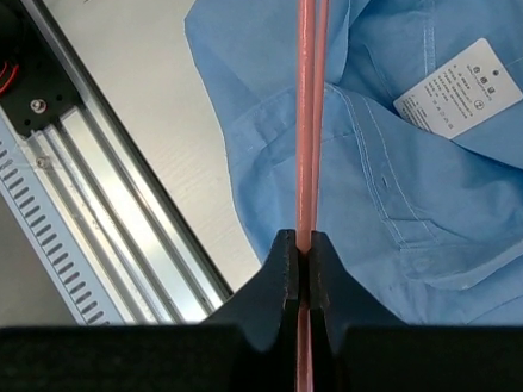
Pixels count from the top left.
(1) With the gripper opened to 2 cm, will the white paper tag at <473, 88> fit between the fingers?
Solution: no
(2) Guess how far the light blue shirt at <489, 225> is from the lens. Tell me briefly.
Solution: Maybe 30.8 cm.
